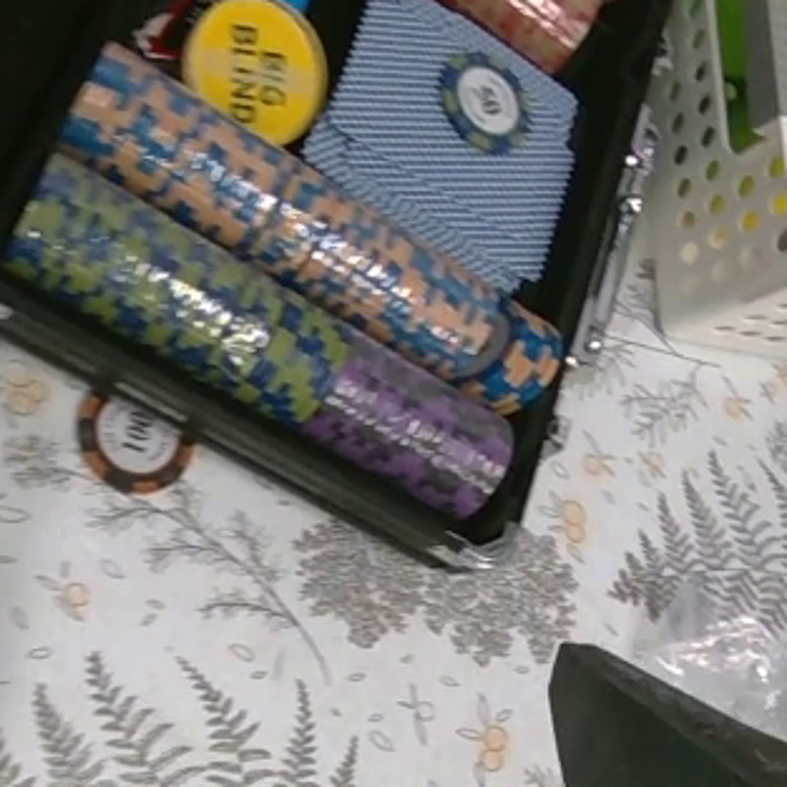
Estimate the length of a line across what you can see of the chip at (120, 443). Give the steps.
True span ≈ 3.7 cm
Edge pixels: (78, 422), (182, 474)
Span in the image = √((182 - 78)² + (474 - 422)²) = 116 px
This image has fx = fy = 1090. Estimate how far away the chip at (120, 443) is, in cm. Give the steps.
Distance = focal length · true span / span in the image = 1090 · 3.7 / 116 = 34.8 cm
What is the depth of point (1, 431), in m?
0.336
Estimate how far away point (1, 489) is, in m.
0.333
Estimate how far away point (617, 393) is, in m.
0.445
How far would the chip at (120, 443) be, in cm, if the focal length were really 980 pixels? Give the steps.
Distance = focal length · true span / span in the image = 980 · 3.7 / 116 = 31.3 cm
